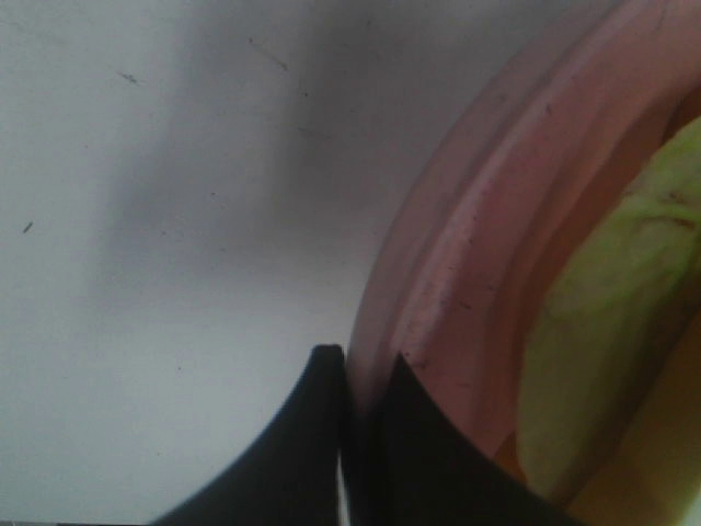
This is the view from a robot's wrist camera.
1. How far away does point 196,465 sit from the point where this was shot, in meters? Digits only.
0.212
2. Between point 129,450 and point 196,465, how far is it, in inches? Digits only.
1.0
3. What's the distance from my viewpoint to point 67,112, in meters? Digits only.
0.158
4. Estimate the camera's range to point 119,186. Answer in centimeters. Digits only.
16.9
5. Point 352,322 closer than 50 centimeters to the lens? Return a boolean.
true
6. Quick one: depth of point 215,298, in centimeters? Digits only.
19.1
